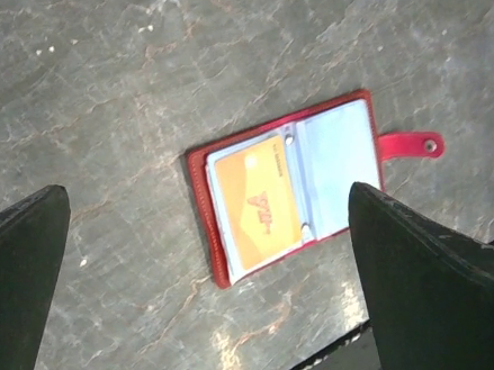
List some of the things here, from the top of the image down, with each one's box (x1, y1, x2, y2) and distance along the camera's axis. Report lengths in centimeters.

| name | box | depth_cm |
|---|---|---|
| red card wallet | [186, 90, 446, 288] | 33.9 |
| orange card | [215, 135, 302, 270] | 33.9 |

